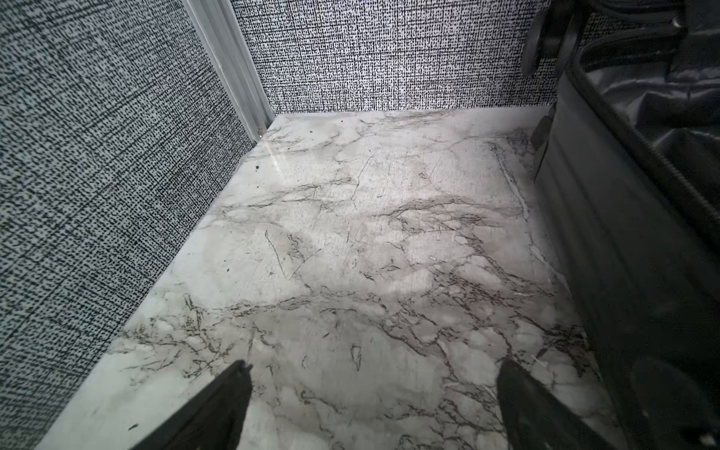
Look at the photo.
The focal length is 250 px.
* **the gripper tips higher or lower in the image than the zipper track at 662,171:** lower
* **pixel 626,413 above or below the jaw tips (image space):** below
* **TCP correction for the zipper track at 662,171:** 12.6 centimetres to the right / 6.1 centimetres up
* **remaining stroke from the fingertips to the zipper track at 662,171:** 4.4 centimetres
